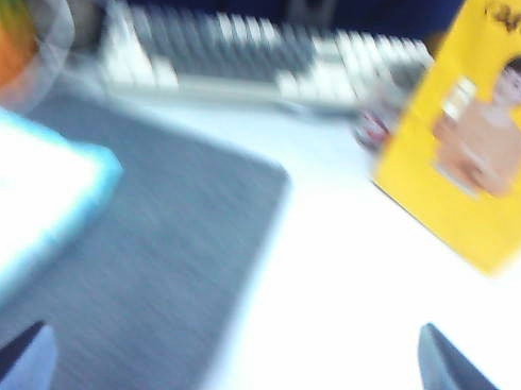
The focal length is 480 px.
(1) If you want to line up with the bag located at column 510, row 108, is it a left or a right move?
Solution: I'm going with right.
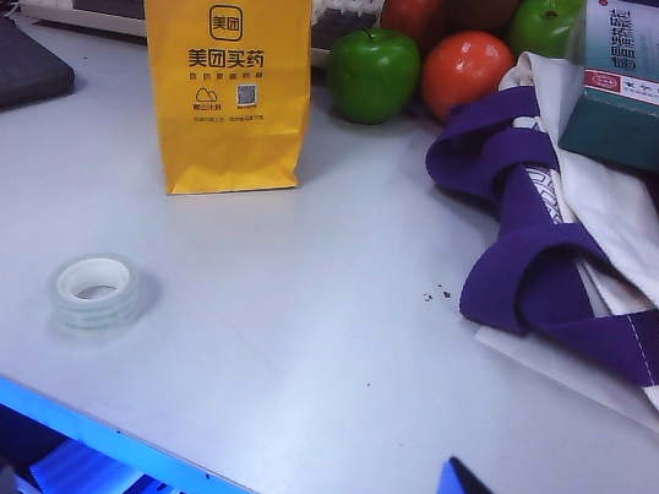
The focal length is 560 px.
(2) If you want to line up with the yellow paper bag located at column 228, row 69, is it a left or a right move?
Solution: I'm going with left.
